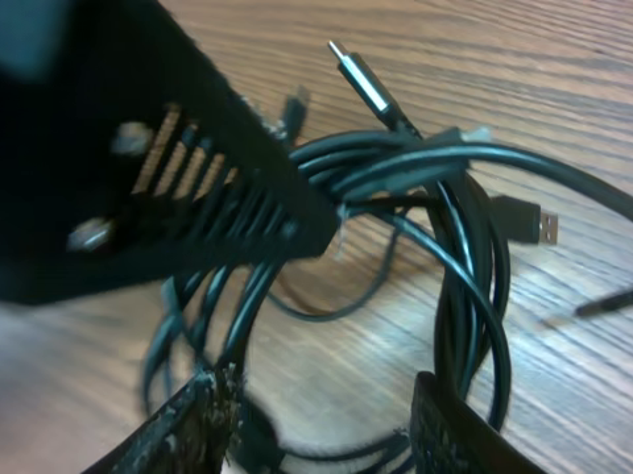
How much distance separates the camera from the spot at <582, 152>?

Estimated at 23.0 centimeters.

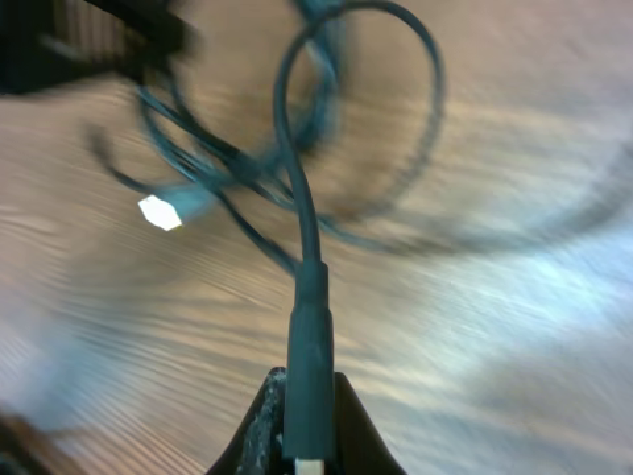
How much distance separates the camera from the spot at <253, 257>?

Estimated at 31.7 centimeters.

